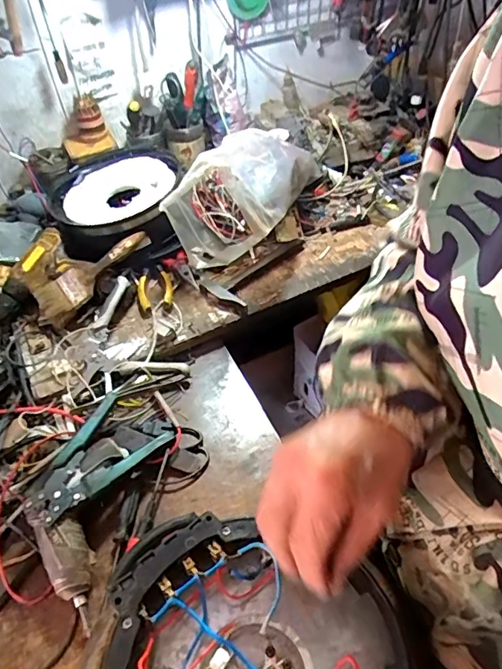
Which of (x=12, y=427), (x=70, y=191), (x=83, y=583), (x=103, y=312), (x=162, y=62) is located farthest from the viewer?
(x=162, y=62)

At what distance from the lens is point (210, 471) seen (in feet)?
2.088

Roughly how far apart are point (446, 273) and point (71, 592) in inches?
18.84

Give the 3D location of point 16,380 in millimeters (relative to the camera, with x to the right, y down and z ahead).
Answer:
(-358, 70, 751)

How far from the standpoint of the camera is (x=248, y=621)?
14.71 inches

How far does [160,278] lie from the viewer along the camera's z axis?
0.861m

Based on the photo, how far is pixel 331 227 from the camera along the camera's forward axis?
0.951 m

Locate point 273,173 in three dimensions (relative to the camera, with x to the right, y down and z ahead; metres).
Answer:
(0.039, -0.277, 0.848)

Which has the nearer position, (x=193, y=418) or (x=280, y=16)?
(x=193, y=418)

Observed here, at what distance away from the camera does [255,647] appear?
369mm

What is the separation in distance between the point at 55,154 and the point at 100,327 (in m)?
0.595

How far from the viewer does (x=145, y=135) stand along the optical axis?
43.05 inches

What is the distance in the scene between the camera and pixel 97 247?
82.1 cm

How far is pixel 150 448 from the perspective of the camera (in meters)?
0.619

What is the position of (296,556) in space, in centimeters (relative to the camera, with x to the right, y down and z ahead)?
(2.7, 13.4, 29.7)

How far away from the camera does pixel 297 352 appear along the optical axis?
1.515m

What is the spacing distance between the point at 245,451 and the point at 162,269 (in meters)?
0.367

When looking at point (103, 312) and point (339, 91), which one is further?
point (339, 91)

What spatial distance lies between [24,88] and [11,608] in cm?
101.2

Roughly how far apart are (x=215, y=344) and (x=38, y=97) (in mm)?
755

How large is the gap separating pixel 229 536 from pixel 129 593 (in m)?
0.081

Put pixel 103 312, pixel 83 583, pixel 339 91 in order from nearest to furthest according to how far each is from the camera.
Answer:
pixel 83 583 → pixel 103 312 → pixel 339 91

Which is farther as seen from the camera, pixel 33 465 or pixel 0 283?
pixel 0 283
